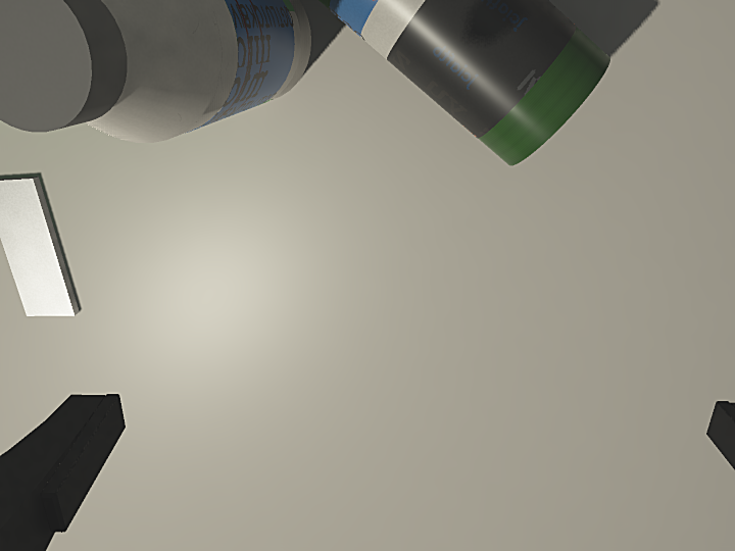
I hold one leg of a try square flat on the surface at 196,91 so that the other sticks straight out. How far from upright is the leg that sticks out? 66°
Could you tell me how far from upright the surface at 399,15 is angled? 68°
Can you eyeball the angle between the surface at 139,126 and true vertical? 24°
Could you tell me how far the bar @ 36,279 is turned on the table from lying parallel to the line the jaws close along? 84°
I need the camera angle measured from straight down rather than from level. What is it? 25°
